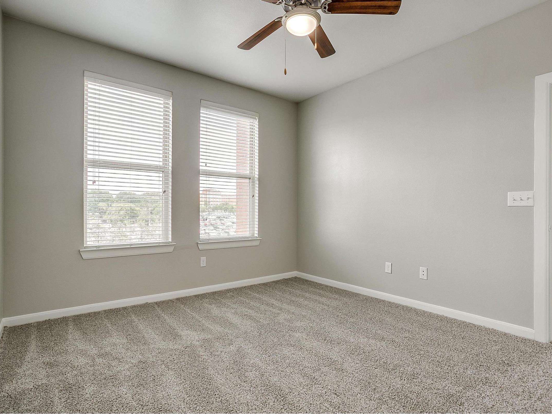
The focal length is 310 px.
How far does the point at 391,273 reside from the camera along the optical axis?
3.43m

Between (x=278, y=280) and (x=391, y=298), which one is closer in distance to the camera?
(x=391, y=298)

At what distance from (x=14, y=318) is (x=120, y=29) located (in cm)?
263

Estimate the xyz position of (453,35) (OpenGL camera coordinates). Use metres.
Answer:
(1.60, 1.55, -2.84)

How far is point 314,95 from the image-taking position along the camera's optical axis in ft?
14.4

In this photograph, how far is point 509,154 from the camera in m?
2.58

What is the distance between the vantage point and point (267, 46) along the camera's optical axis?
9.88 feet

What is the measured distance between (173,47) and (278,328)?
2.82m

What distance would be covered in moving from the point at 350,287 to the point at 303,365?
6.63 ft

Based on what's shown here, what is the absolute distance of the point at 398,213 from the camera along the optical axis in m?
3.37

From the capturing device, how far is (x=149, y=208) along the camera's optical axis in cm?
329

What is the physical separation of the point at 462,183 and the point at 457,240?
1.74 feet

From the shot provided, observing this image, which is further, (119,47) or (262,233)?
(262,233)

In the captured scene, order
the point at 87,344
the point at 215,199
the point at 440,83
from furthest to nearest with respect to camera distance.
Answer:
the point at 215,199 → the point at 440,83 → the point at 87,344

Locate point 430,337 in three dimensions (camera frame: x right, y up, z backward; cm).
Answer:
(121, -102, -245)

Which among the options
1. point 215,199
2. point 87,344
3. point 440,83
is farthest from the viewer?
point 215,199

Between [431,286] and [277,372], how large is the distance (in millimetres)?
1946

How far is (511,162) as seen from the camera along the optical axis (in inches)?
101

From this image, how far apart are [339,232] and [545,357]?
7.33 ft

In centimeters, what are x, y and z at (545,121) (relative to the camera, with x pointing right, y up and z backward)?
(204, 65, -238)

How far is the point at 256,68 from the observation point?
3523 millimetres

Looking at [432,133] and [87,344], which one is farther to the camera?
[432,133]

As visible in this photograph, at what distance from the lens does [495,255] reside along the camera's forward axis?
2.66 metres
